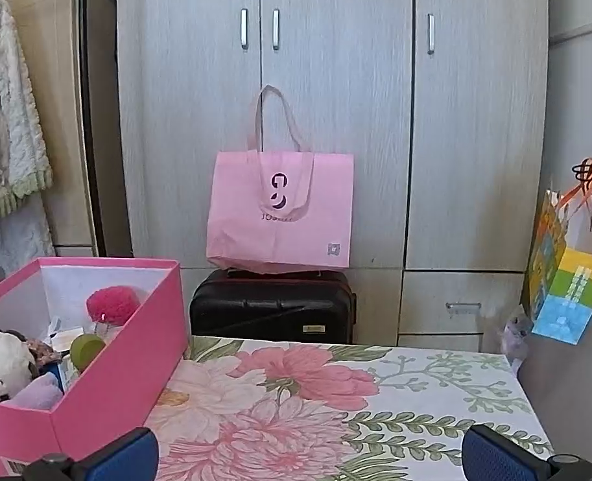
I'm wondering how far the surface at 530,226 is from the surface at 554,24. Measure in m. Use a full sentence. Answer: Between the surface at 554,24 and the surface at 530,226, the distance is 0.559 m.
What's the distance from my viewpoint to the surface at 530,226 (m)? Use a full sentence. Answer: The distance from the camera to the surface at 530,226 is 1.170 m.
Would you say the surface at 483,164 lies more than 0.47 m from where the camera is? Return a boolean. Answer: True
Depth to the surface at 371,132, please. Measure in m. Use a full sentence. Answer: In camera coordinates, the surface at 371,132 has a depth of 1.118 m.
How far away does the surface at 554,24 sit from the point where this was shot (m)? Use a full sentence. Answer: The picture puts the surface at 554,24 at a depth of 1.057 m.
